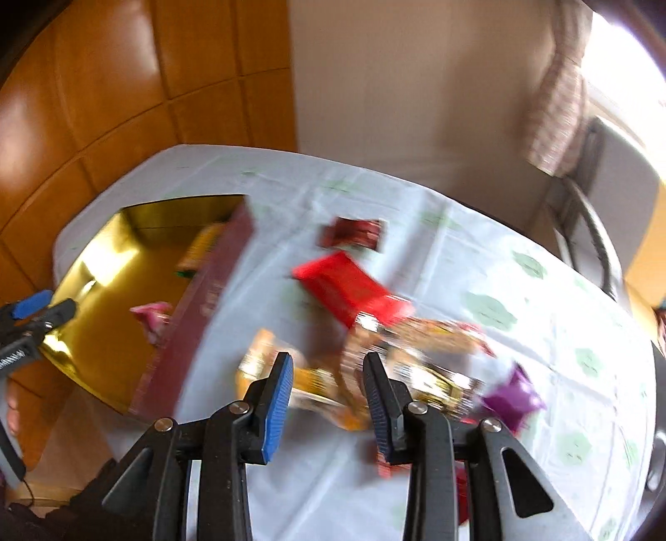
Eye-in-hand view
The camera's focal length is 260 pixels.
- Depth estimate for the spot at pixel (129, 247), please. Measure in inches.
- ~12.9 inches
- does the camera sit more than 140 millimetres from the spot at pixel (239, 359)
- yes
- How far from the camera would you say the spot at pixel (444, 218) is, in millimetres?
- ~331 millimetres
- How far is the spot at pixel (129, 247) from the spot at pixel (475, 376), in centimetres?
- ~50.5 centimetres
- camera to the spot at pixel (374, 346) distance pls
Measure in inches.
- ~6.9 inches
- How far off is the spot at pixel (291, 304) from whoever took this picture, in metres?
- ~0.248 metres
